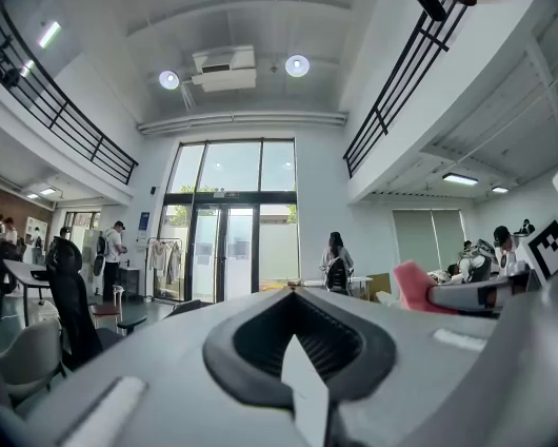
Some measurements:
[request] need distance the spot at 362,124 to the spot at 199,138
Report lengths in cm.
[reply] 420.3 cm
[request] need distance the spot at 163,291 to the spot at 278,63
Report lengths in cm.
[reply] 611.1 cm
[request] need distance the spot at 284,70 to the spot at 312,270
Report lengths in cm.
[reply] 482.8 cm
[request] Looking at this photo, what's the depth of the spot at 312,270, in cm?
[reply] 307.9 cm
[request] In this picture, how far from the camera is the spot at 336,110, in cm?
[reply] 341.8 cm
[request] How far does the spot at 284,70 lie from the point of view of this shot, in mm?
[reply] 3008 mm
